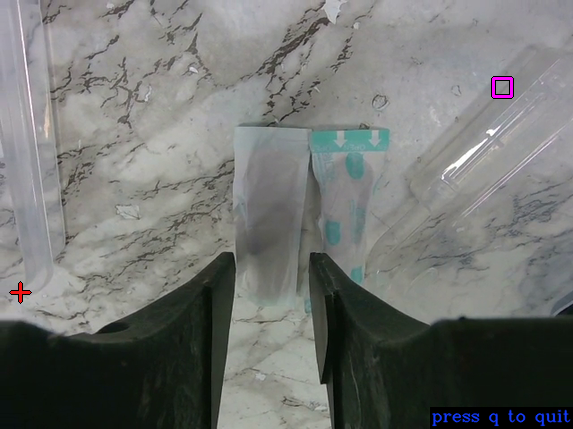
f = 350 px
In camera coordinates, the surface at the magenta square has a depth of 130 millimetres.
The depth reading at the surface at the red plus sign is 191 millimetres.
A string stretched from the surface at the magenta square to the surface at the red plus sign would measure 251 millimetres.
